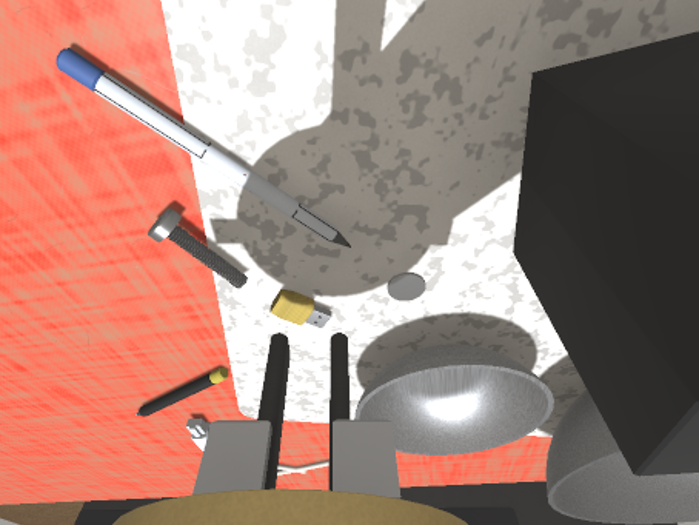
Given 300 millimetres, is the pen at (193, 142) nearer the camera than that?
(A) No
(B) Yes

B

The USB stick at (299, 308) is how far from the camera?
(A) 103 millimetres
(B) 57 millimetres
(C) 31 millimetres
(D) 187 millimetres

D

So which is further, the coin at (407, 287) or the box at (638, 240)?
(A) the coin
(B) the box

A

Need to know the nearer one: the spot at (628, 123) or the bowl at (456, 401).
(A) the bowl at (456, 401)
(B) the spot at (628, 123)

B

